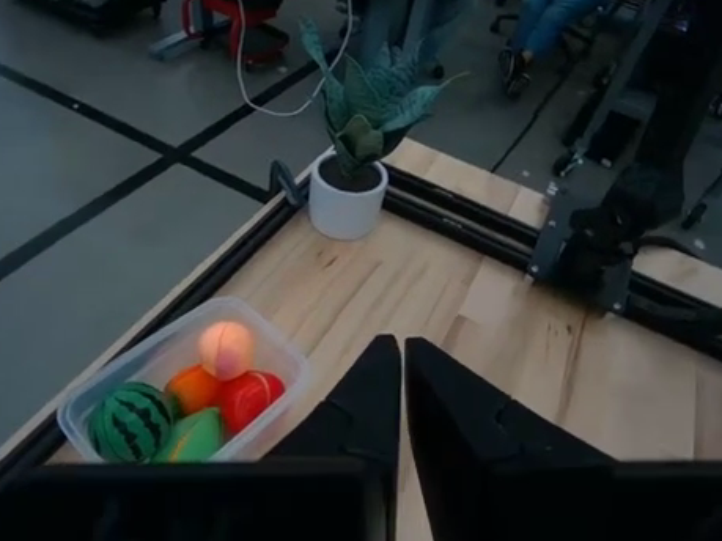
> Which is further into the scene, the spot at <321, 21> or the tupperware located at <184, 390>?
The spot at <321, 21> is further.
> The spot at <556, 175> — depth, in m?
Somewhere near 2.489 meters.
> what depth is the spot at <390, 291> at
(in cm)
Maybe 61.8 centimeters.
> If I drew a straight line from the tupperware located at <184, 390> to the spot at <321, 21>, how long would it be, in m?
approx 3.265 meters
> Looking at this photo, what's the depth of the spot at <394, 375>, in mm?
Depth: 84 millimeters.
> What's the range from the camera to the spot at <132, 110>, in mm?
Roughly 2350 millimeters from the viewpoint.
